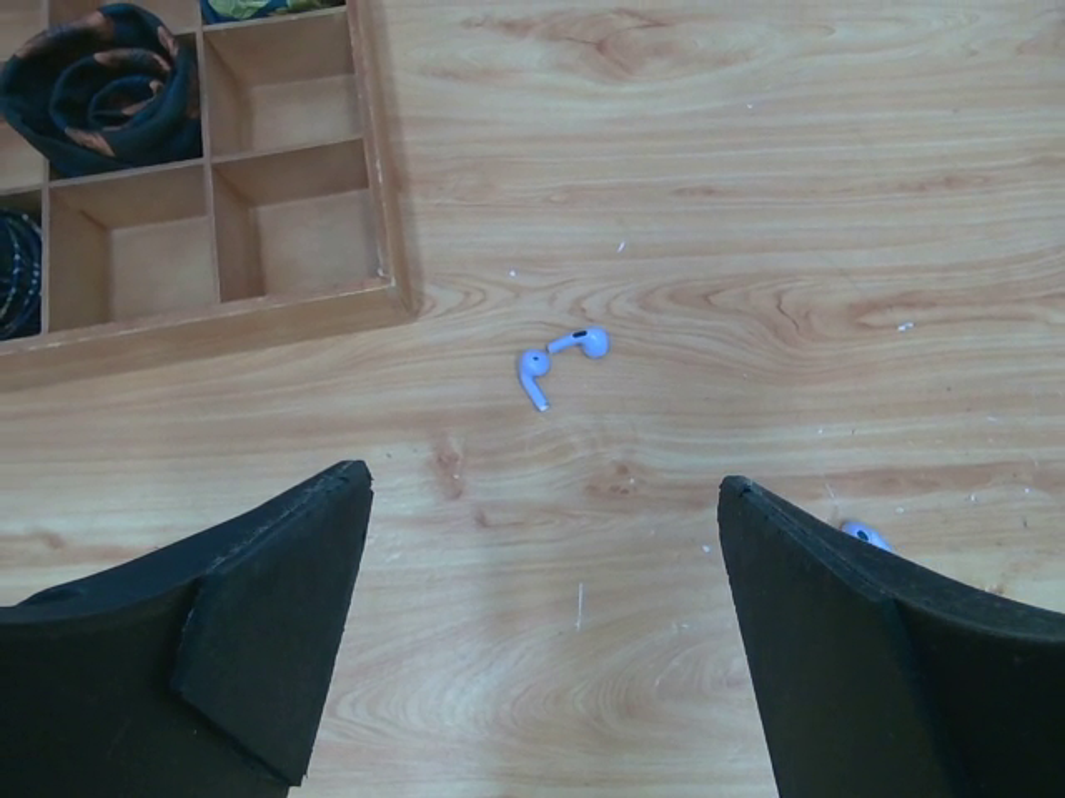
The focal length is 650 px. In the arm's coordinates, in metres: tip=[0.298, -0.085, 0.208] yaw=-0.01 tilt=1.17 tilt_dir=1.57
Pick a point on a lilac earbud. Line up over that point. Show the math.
Lilac earbud: pixel (534, 364)
Where the gripper would land: (547, 553)
Gap right in the picture: about -0.010 m
Gap up in the picture: about 0.098 m
Picture right, in the arm's axes = (cos(yaw), sin(yaw)) = (cos(-0.01), sin(-0.01)) = (1.000, -0.010)
Picture up, in the arm's axes = (-sin(yaw), cos(yaw)) = (0.010, 1.000)
Move = gap right * picture right + gap up * picture up = -0.010 * (1.000, -0.010) + 0.098 * (0.010, 1.000) = (-0.009, 0.098) m
Target = tip + move = (0.298, -0.085) + (-0.009, 0.098) = (0.289, 0.013) m
Distance to move = sqrt((-0.009)^2 + 0.098^2) = 0.098 m
Lined up before moving (within 0.02 m)? 0.098 >= 0.02, so no
